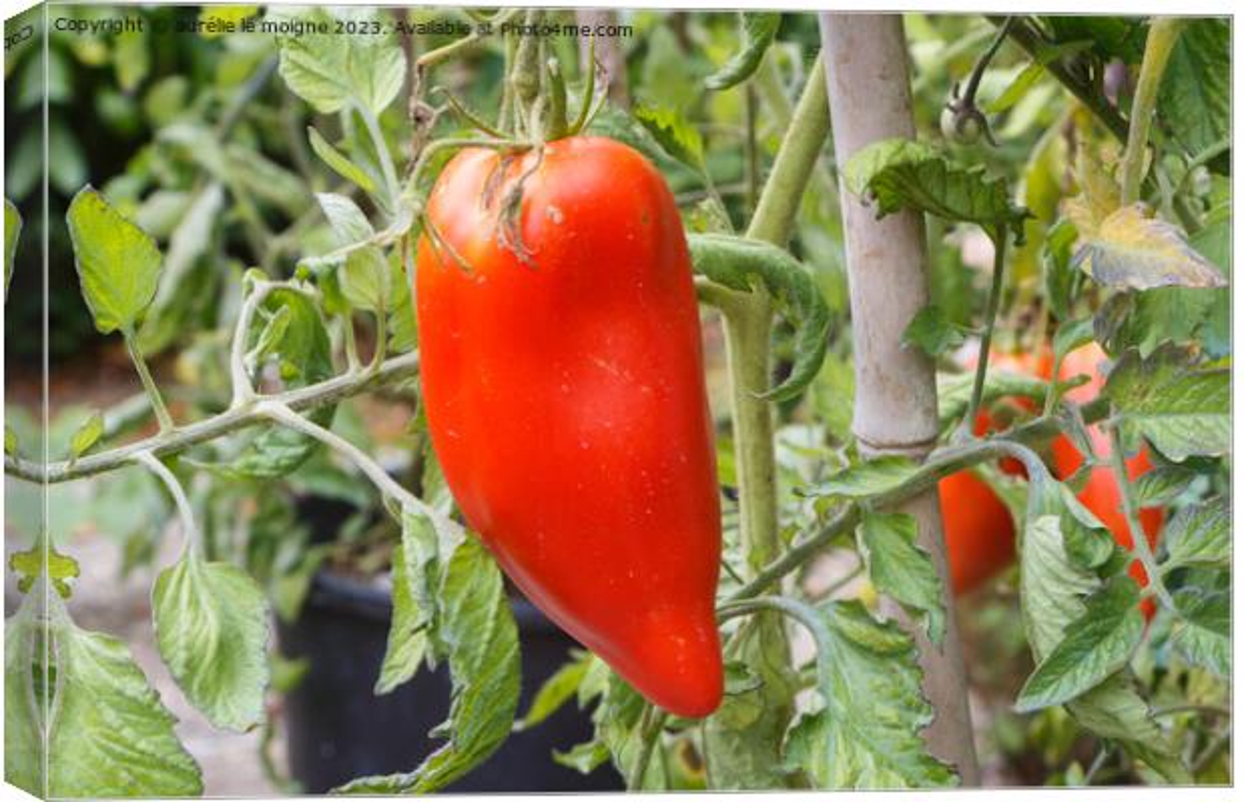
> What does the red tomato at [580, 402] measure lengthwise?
0.121m
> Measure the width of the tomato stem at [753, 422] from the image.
0.009m
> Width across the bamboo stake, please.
0.017m
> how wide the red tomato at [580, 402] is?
0.060m
